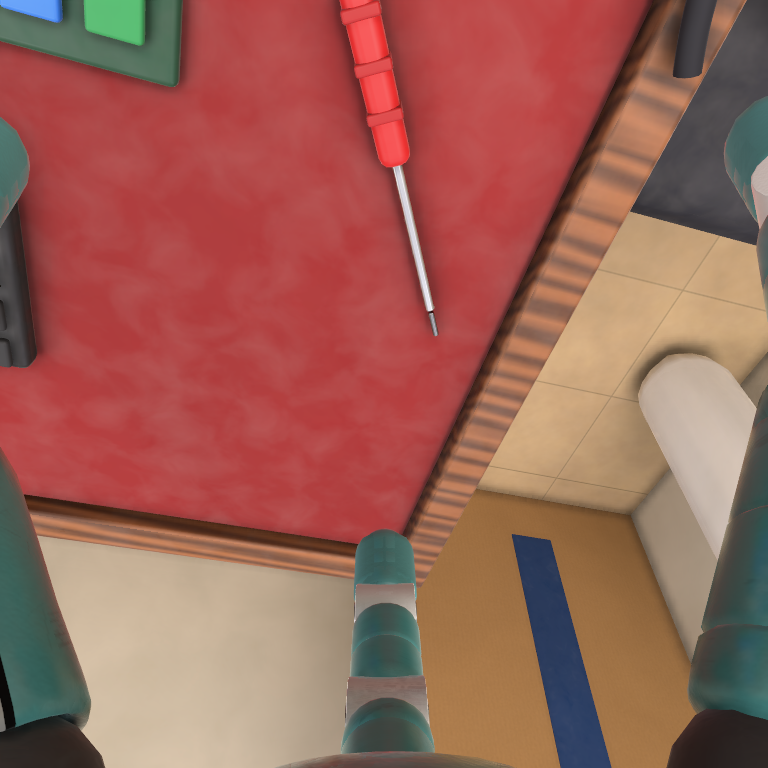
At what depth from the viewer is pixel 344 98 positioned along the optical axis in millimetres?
401

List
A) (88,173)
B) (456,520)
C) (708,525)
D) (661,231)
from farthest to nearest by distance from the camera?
(661,231)
(708,525)
(456,520)
(88,173)

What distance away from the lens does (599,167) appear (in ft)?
1.356

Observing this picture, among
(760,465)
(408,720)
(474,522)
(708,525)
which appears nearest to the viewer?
(760,465)

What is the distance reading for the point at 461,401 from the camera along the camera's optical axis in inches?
22.70

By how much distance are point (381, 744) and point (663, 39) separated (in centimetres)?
41.2

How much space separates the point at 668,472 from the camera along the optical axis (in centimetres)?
173.9

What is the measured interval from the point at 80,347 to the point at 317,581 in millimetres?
1638

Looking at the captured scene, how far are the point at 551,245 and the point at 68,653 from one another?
17.65 inches

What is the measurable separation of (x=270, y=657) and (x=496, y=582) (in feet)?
2.415

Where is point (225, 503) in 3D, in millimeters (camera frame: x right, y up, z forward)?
(-178, -134, 670)

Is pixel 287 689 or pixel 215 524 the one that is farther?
pixel 287 689

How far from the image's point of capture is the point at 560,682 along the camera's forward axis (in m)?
1.381

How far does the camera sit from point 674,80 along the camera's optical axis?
379mm

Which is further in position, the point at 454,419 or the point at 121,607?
the point at 121,607

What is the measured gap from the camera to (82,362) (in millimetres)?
541

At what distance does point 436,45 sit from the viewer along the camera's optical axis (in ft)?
1.251

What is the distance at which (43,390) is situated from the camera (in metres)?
0.561

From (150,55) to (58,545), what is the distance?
6.148 ft

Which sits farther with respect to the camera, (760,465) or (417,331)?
(417,331)

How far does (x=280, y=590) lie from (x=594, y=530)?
1.009 metres

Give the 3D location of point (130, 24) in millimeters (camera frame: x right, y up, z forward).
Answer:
(-151, 213, 355)

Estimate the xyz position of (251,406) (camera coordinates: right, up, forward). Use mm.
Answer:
(-128, -22, 577)
